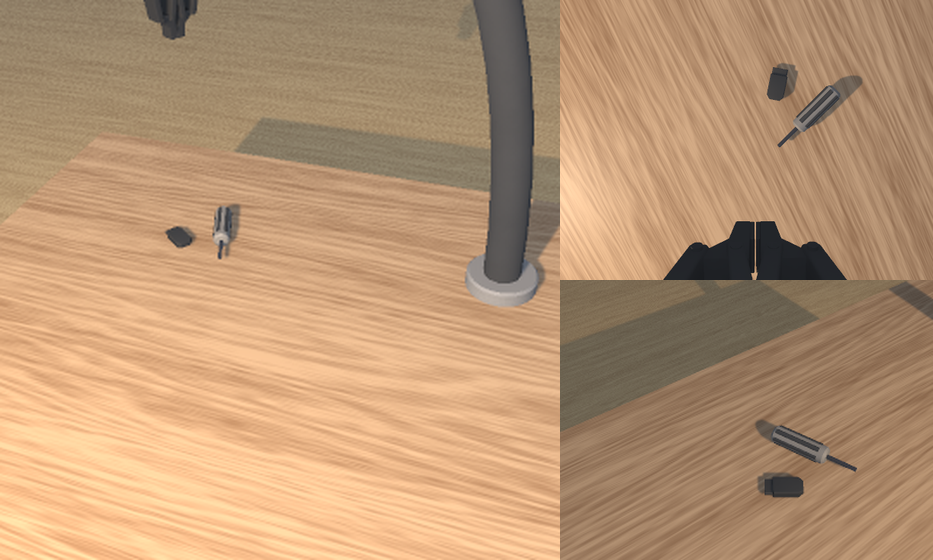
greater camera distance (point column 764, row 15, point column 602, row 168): point column 602, row 168
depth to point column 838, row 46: 42.3 centimetres
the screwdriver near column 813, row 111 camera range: 42.4 centimetres
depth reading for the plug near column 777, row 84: 43.4 centimetres
